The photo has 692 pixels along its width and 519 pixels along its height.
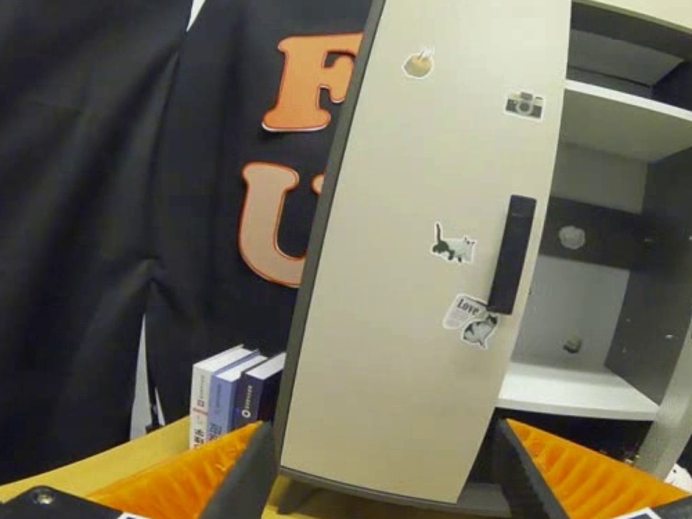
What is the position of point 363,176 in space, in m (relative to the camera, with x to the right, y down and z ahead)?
(0.020, -0.114, 0.529)

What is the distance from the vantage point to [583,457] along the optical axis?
110 millimetres

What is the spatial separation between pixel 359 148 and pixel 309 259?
0.168 m

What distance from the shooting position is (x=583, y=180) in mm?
739

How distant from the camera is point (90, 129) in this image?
83.4 cm

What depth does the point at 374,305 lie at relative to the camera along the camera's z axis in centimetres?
53.7

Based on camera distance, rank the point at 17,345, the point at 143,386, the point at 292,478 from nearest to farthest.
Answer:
the point at 292,478 → the point at 17,345 → the point at 143,386

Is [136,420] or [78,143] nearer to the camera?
[78,143]

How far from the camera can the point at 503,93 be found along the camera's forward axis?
1.577 feet

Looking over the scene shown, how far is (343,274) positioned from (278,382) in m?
0.260

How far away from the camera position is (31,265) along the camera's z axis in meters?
0.760

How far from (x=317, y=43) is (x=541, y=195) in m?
0.847

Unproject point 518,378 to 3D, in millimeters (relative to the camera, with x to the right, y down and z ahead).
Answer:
(263, 218, 634)

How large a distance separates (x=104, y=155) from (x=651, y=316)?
1173 millimetres

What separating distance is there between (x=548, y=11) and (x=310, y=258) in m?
0.492

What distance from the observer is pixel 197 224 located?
1.153 metres

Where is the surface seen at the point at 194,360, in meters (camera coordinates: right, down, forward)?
(-0.446, 0.343, 1.224)

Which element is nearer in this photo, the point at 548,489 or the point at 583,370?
the point at 548,489

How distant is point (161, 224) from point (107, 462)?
72.6cm

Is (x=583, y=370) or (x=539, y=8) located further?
(x=583, y=370)

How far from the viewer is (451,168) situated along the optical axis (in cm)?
50.2

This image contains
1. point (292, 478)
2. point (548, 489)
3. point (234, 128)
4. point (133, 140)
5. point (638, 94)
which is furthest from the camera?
point (234, 128)

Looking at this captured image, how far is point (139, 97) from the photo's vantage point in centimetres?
96.6
